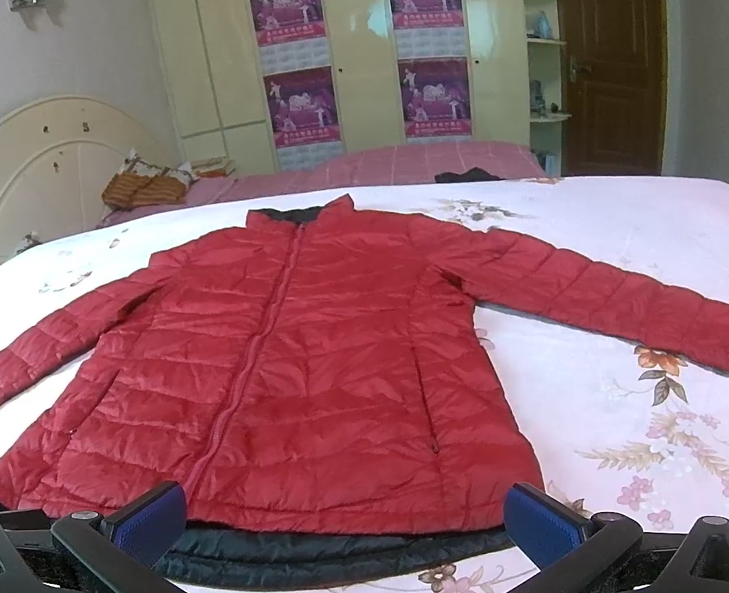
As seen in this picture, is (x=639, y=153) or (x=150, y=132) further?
(x=639, y=153)

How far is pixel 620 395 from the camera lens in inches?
14.82

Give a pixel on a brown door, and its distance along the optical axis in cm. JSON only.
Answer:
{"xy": [606, 52], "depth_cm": 268.9}

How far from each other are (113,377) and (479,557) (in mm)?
402

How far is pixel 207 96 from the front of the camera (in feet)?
8.486

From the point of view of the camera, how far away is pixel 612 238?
659 millimetres

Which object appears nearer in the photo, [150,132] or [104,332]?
[104,332]

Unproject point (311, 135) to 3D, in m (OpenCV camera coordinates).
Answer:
(-0.300, -0.941, 2.696)

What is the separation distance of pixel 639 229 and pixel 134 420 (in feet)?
2.445

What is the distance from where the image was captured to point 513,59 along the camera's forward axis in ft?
7.954

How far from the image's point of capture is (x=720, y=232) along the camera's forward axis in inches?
25.90

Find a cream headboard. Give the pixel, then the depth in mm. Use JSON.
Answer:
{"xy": [43, 181], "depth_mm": 1487}

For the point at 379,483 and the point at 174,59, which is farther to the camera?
the point at 174,59

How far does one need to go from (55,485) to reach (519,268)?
1.818 feet

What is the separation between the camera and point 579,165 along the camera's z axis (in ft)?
10.138

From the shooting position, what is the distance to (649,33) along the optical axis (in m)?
2.574

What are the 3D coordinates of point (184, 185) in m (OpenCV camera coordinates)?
(-0.825, -0.535, 2.103)

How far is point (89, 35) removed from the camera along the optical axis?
176.7 cm

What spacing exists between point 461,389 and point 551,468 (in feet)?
0.333
